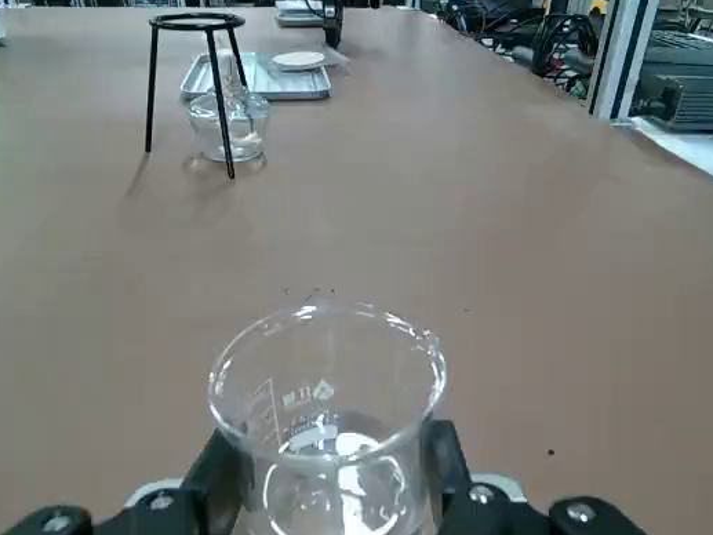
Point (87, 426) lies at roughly 24cm from the camera.
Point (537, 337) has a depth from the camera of 30cm.
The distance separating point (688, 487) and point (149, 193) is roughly 42cm.
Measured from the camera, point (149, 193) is 45cm away.
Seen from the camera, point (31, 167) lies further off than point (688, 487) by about 27cm.
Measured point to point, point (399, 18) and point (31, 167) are 121cm apart.
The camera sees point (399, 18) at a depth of 145cm.
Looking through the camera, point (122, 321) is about 30cm away.
